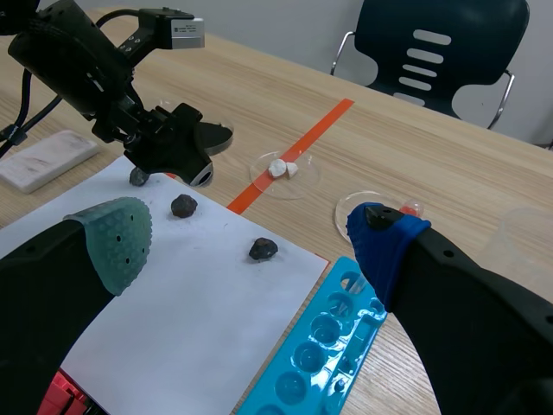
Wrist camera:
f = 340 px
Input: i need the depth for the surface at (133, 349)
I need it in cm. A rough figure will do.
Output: Roughly 28 centimeters.
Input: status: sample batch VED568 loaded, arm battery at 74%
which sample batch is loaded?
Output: batch VED568
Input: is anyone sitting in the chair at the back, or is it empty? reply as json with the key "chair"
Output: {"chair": "empty"}
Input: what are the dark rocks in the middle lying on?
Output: the dark rocks are lying on a sheet of white paper.
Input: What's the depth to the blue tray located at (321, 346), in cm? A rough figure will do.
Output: Depth: 28 centimeters.
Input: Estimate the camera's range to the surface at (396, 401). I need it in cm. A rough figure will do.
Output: The surface at (396, 401) sits about 27 centimeters away.
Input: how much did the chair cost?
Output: can't tell from the photo
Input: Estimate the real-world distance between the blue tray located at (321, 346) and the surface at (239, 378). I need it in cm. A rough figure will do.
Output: Around 7 centimeters, point to point.
